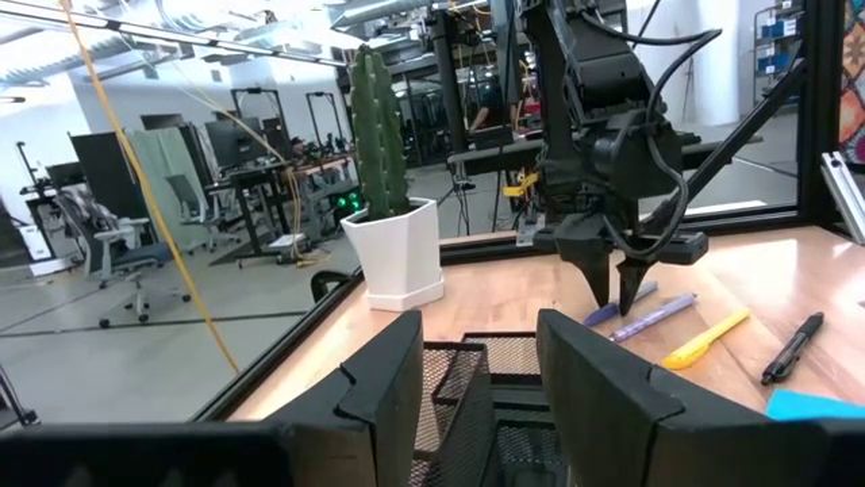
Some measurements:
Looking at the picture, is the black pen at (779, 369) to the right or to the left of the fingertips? Right
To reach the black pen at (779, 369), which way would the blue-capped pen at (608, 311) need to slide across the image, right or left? Right
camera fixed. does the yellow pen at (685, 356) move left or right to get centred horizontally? Left
